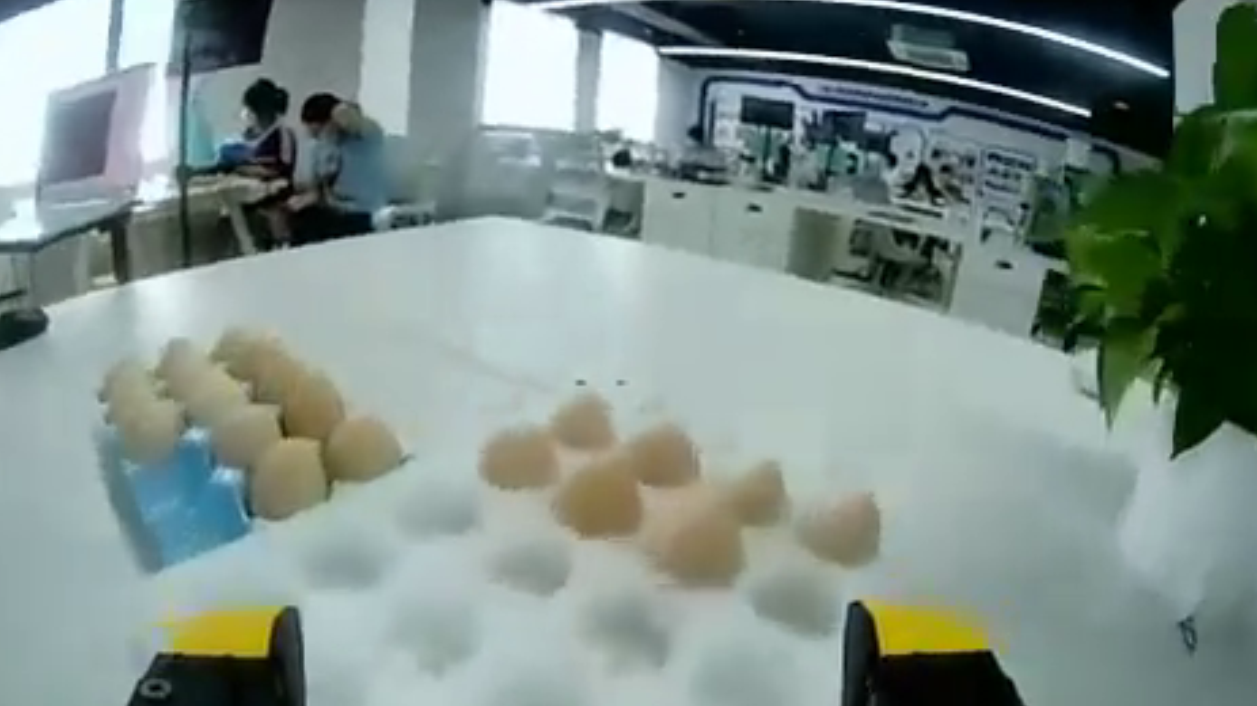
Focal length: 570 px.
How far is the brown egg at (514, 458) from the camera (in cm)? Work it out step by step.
Actual size ~ 3.7 cm
Endpoints: (481, 458), (557, 458)
Size in the image = 557 - 481 = 76 px
Distance = focal length * actual size / size in the image = 570 * 3.7 / 76 = 27.8 cm
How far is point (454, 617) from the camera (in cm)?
18.7
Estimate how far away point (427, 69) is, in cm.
410.7
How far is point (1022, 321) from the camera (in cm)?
190.5
